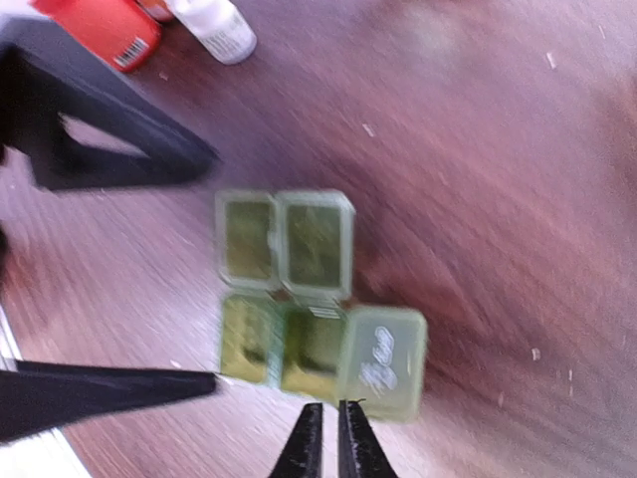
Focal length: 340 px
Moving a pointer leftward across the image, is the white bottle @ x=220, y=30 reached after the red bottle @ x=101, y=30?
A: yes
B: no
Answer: B
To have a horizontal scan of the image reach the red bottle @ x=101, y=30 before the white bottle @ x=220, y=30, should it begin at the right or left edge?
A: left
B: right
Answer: A
